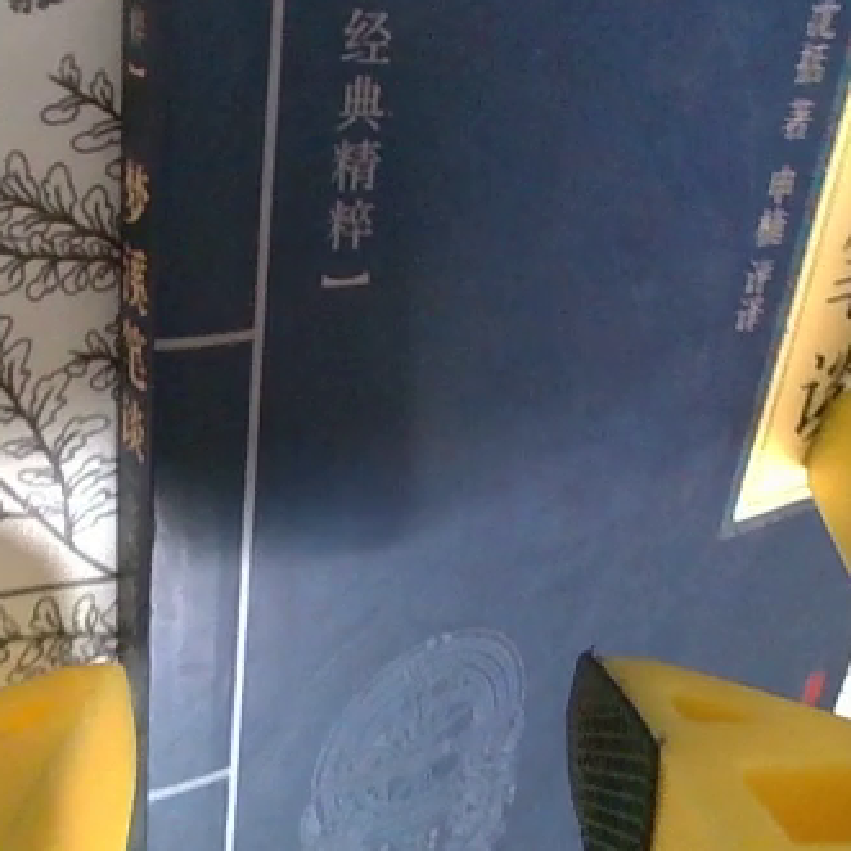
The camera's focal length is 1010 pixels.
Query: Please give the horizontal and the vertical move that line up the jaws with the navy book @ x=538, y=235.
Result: right by 1.8cm and up by 3.8cm
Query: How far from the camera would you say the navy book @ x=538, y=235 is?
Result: 9.9cm
